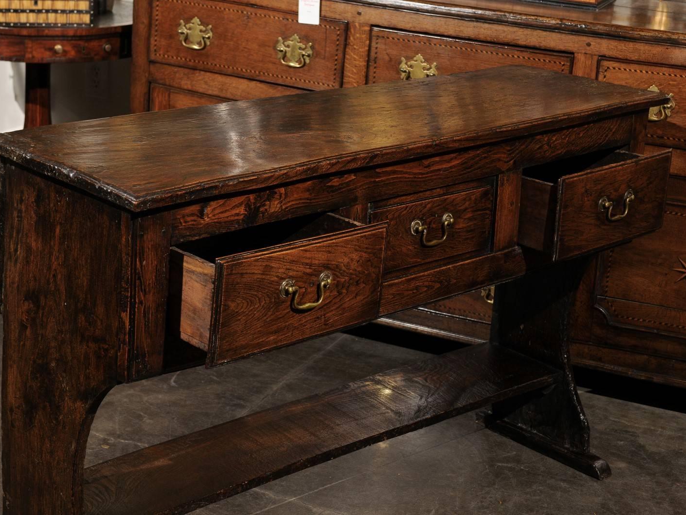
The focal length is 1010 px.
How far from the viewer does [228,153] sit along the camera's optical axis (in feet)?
6.04

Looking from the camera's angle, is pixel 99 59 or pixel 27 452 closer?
pixel 27 452

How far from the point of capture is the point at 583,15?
10.1 ft

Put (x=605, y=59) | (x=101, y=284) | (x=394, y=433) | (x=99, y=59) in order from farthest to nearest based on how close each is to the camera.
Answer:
(x=99, y=59) > (x=605, y=59) > (x=394, y=433) > (x=101, y=284)

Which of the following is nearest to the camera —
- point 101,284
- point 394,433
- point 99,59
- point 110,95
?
point 101,284

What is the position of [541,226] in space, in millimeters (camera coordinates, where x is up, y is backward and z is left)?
(70, -2322, -455)

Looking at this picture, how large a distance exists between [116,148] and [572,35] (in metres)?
1.66

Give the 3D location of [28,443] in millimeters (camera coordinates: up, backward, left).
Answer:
(-353, -1912, 597)

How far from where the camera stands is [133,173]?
65.9 inches

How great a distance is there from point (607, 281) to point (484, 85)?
93 cm

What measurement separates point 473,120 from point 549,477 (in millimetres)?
1161

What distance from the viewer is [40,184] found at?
1742 millimetres

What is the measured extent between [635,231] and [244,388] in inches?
53.5

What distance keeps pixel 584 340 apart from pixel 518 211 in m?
1.05

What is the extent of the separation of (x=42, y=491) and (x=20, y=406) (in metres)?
0.17

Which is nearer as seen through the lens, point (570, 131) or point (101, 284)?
point (101, 284)

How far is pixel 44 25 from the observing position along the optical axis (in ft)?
11.8

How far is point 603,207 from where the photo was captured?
235 centimetres

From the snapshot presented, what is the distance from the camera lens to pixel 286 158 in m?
1.83

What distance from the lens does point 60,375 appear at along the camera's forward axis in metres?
1.81

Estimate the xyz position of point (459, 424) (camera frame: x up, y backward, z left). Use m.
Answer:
(-0.52, -3.13, -0.36)

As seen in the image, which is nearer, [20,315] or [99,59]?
[20,315]

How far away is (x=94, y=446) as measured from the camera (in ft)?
9.21
